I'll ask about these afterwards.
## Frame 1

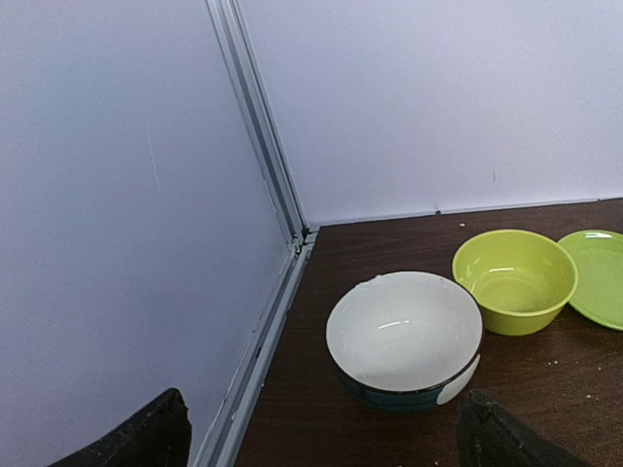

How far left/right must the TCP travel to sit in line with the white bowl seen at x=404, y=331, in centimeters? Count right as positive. 6.8
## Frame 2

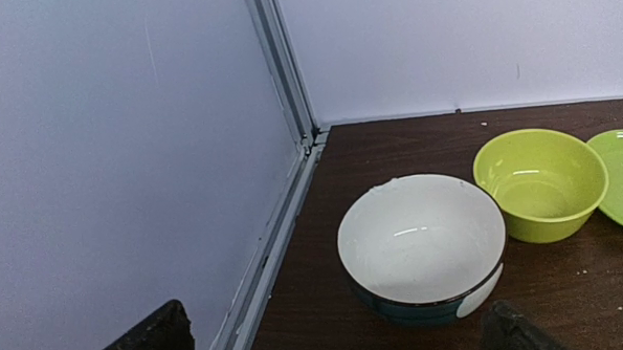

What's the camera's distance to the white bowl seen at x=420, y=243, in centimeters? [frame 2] 26.1
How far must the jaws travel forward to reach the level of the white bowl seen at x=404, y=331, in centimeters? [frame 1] 14.6
